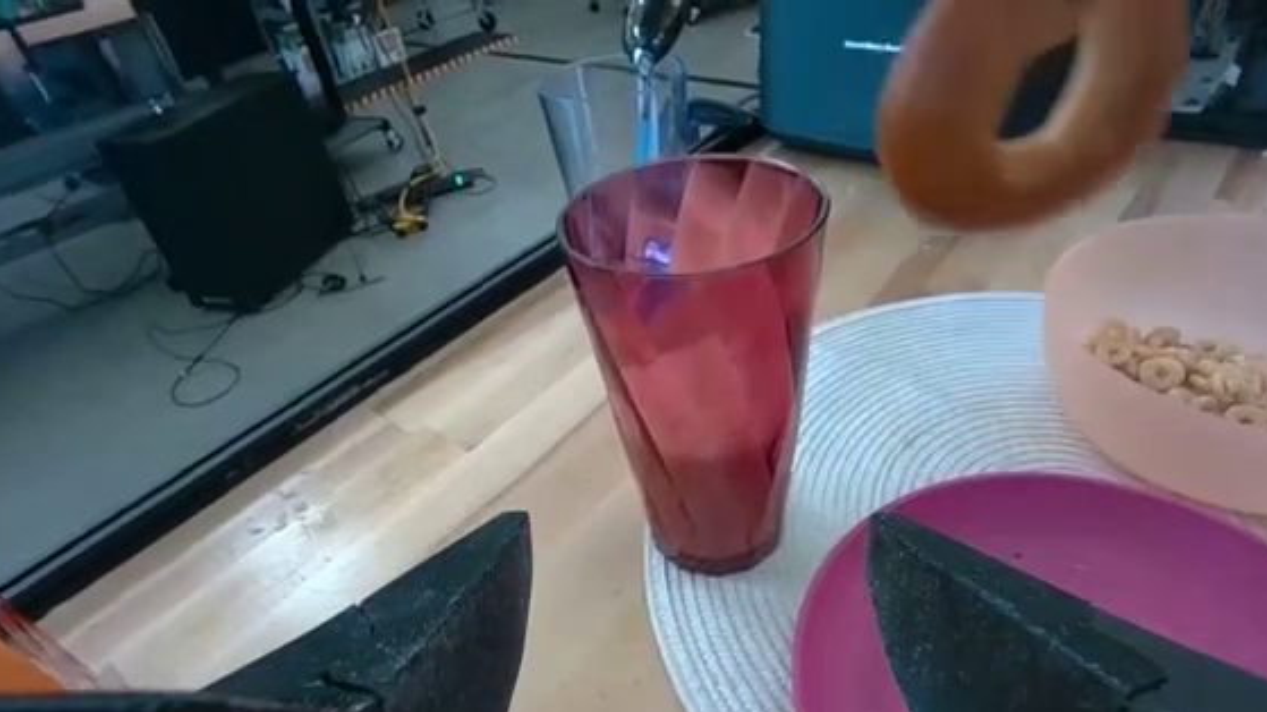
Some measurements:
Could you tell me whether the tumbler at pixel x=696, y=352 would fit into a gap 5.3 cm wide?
No.
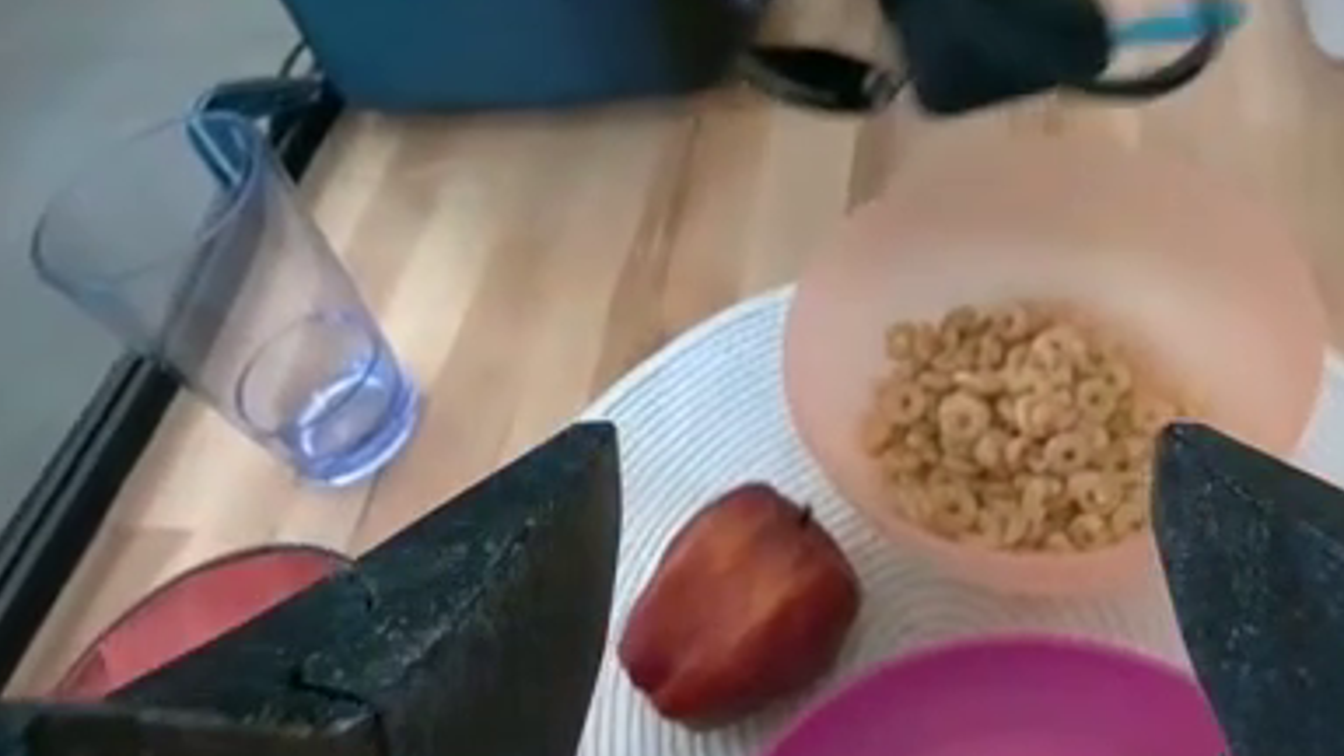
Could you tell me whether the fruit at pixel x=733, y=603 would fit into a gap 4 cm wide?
No.
